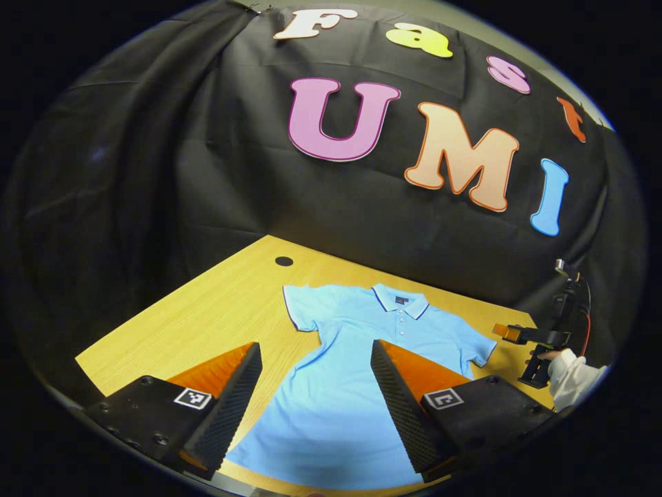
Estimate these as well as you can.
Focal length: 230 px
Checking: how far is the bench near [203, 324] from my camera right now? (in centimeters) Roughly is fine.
33 centimeters

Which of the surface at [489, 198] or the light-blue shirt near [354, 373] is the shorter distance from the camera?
the light-blue shirt near [354, 373]

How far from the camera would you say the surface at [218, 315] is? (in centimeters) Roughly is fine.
36 centimeters

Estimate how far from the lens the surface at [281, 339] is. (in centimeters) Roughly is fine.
35 centimeters

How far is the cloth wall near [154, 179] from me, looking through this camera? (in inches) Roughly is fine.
21 inches

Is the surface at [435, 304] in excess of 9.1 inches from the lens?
yes

